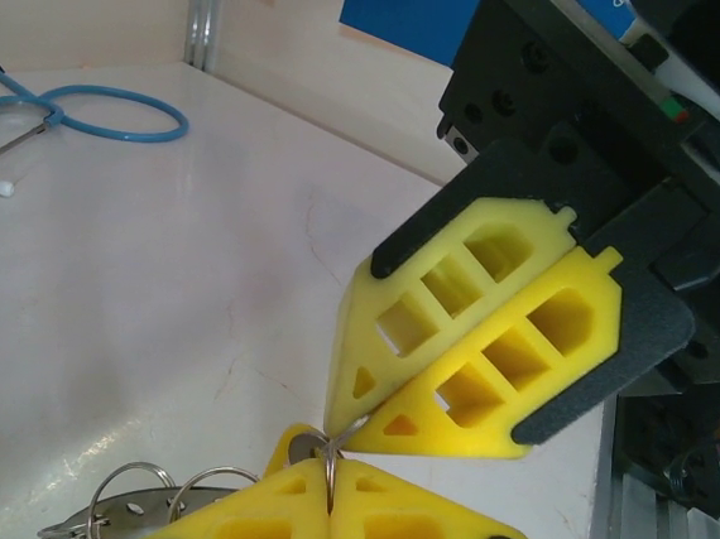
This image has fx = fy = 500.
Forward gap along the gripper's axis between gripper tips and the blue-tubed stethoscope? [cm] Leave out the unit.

30.5

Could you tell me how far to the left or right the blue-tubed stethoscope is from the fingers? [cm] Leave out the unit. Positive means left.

24.8

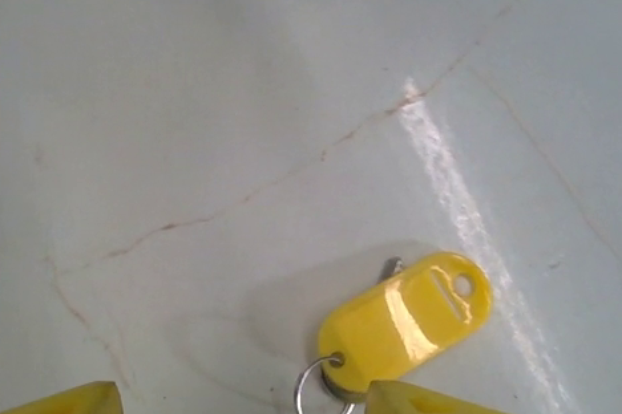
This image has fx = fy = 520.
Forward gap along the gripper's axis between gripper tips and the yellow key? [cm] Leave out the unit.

3.9

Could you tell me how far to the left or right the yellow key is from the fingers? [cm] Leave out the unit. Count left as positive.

-4.5

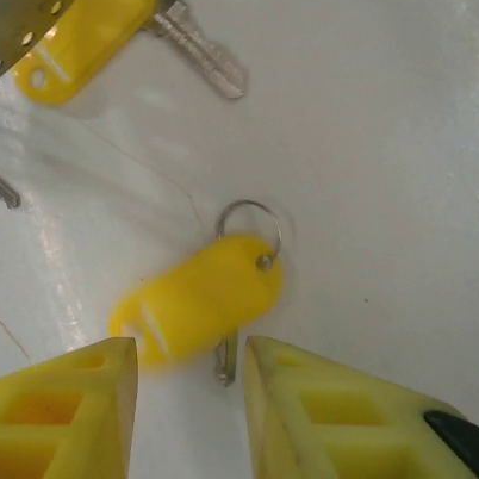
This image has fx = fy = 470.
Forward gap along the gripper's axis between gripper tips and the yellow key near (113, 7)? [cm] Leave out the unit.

6.4

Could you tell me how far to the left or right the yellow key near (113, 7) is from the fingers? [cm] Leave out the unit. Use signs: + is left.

2.1

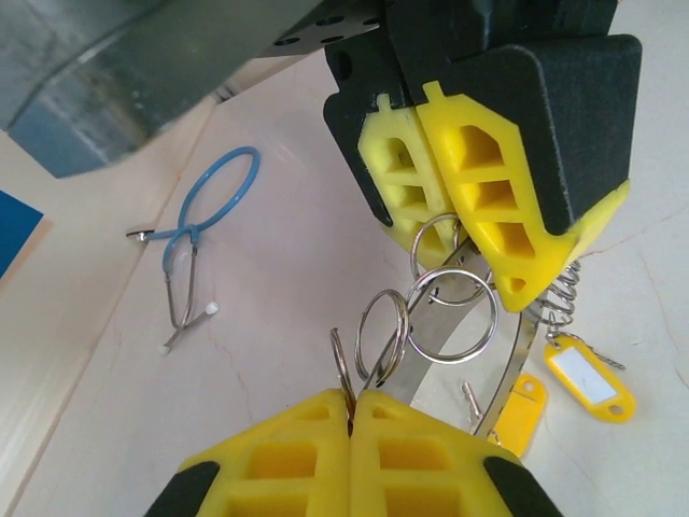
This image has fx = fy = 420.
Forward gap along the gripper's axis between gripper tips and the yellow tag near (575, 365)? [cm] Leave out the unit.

10.5

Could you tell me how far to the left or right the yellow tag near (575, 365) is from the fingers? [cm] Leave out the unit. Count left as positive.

-11.8

